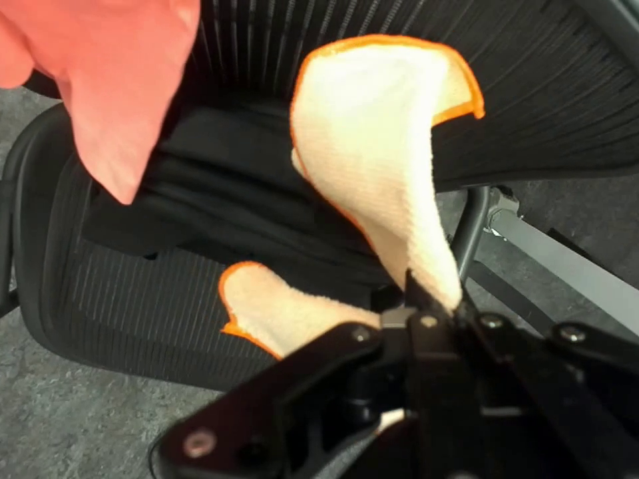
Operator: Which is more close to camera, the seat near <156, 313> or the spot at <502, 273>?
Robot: The seat near <156, 313>.
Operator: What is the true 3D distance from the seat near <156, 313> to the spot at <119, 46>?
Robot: 23.4 inches.
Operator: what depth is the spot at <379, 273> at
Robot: 13.2 inches.
